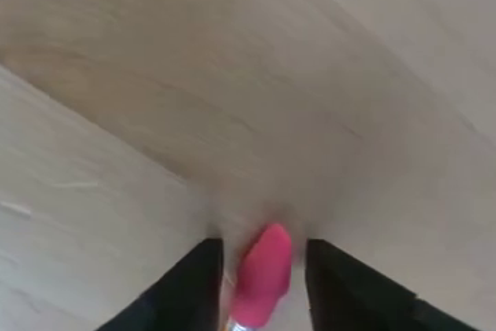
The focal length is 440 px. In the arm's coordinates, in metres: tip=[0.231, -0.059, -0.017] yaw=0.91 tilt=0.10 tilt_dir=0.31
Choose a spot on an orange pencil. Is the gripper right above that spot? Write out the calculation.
Orange pencil: pixel (250, 305)
Where the gripper would land: (264, 258)
Gap right in the image ≈ -0.004 m
Gap up in the image ≈ -0.008 m
Image right, in the arm's axes = (cos(yaw), sin(yaw)) = (cos(0.91), sin(0.91)) = (0.614, 0.790)
Image up, in the arm's axes = (-sin(yaw), cos(yaw)) = (-0.790, 0.614)
Move = gap right × image right + gap up × image up = -0.004 × (0.614, 0.790) + (-0.008) × (-0.790, 0.614) = (0.004, -0.008) m
Goal = tip + move = (0.231, -0.059) + (0.004, -0.008) = (0.235, -0.067) m
Distance to move = √(0.004² + (-0.008)²) = 0.009 m
Lined up (within 0.02 m)? 0.009 < 0.02, so yes
